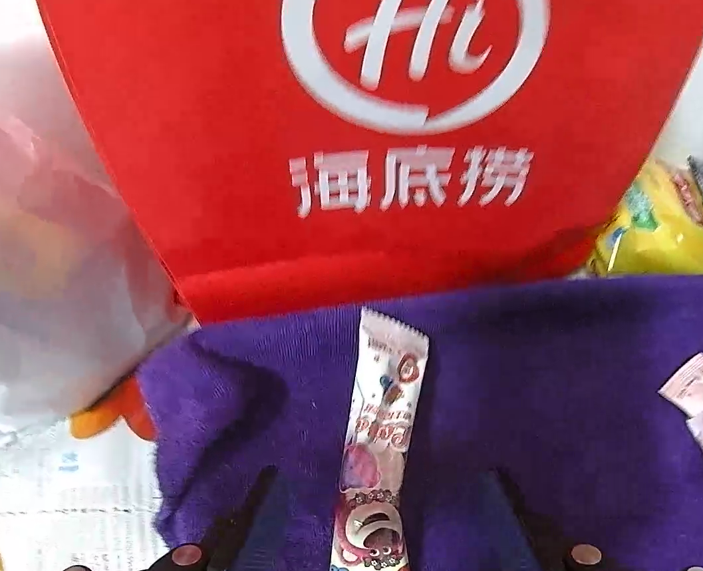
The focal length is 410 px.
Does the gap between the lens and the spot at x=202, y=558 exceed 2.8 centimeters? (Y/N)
Y

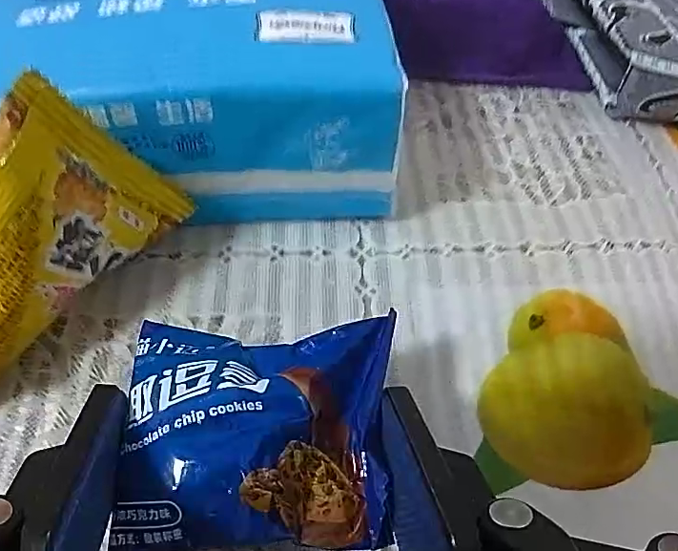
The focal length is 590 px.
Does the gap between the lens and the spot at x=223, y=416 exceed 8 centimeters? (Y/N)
Y

